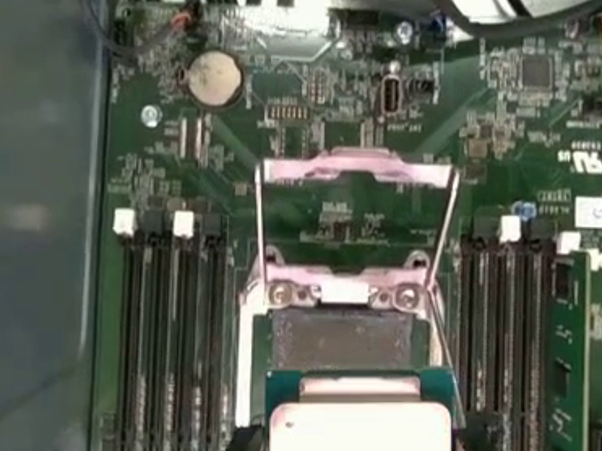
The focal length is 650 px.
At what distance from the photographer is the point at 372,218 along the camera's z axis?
24.3 cm

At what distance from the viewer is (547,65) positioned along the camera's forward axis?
24.2 centimetres

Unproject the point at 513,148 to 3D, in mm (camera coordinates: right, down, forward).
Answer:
(82, -30, 242)

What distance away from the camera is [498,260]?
9.37 inches

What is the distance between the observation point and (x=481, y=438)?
14.8 centimetres

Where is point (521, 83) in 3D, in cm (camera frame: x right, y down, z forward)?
(8.5, -5.5, 24.2)

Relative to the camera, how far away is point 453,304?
9.48 inches

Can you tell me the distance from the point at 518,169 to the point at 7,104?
17.7cm

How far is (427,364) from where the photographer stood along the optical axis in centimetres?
24.2

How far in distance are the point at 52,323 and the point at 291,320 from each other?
3.20 inches

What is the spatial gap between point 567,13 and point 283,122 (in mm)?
114

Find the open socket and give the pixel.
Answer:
(341, 343)

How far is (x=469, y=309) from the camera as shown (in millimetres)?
240

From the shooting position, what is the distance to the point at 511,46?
242mm

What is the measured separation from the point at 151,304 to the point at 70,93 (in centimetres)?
8.0
